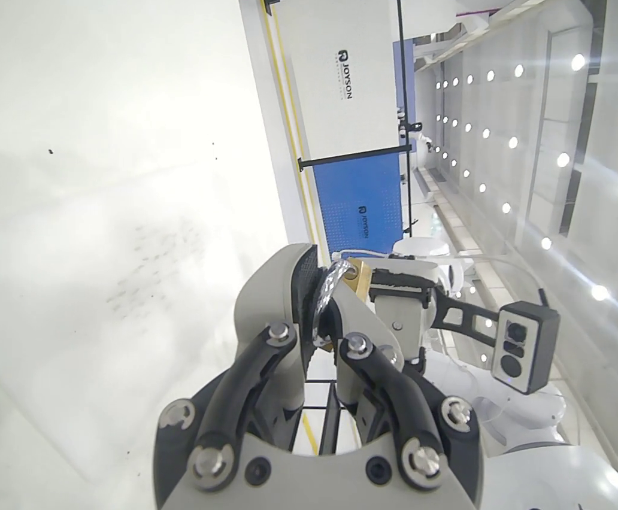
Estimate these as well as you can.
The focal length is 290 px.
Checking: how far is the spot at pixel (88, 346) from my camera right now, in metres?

It's roughly 0.224 metres from the lens.

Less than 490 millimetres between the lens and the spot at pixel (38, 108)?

Yes

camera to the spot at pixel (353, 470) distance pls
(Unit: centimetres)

Depth: 5.7 centimetres.

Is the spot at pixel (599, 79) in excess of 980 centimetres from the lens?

No

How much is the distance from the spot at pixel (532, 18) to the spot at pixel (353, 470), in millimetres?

Roughly 8870 millimetres in a straight line.

